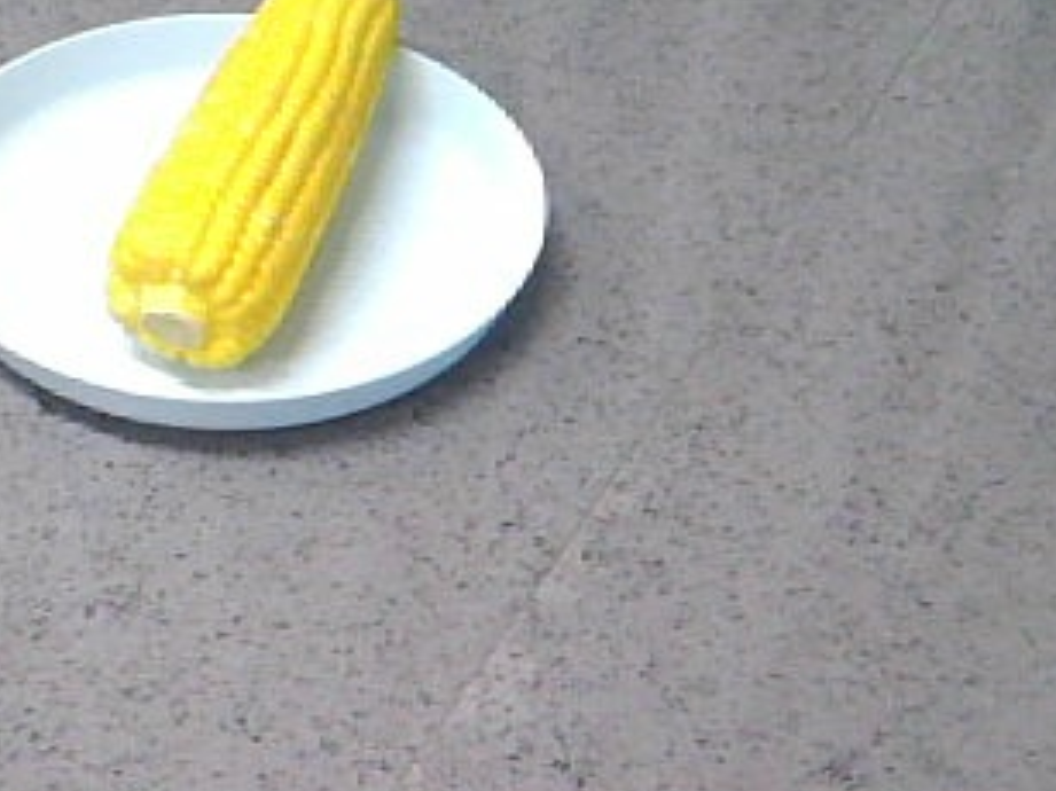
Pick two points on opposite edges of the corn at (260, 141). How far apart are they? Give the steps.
Actual span ≈ 4.6 cm
Endpoints: (193, 108), (344, 183)
Span in the image = √((344 - 193)² + (183 - 108)²) = 169 px
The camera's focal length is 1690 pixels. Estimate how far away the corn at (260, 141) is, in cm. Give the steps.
Distance = focal length × actual span / span in the image = 1690 × 4.6 / 169 = 46.0 cm
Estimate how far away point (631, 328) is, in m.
0.487
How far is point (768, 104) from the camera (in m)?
0.565
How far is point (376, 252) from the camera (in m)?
0.501
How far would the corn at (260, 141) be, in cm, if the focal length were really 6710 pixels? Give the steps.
Distance = focal length × actual span / span in the image = 6710 × 4.6 / 169 = 182.6 cm
